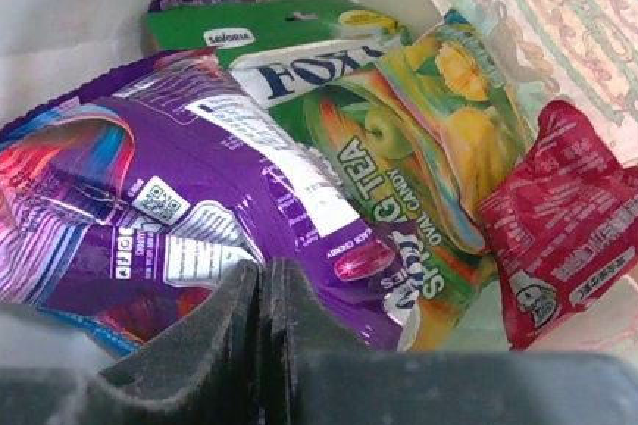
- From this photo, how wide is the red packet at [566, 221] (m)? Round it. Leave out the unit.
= 0.06
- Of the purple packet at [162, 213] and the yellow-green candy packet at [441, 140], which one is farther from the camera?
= yellow-green candy packet
